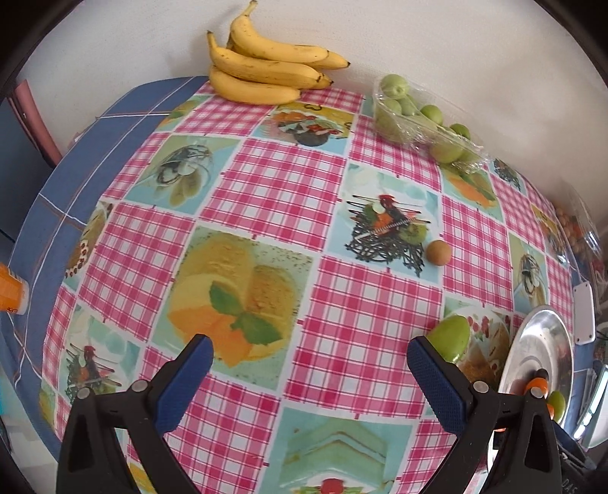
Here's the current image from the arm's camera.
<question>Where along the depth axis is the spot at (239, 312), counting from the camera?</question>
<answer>~17.9 centimetres.</answer>
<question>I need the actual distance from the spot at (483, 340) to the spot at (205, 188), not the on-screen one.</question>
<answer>~33.6 centimetres.</answer>
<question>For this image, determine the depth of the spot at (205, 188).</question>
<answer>~21.9 centimetres.</answer>
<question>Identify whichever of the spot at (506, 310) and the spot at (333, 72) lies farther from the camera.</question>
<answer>The spot at (333, 72).</answer>
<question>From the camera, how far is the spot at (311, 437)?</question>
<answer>~14.7 centimetres.</answer>
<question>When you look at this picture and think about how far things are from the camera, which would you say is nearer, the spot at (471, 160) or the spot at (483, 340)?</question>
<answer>The spot at (483, 340).</answer>
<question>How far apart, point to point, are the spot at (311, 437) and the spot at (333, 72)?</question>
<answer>~48.8 centimetres.</answer>
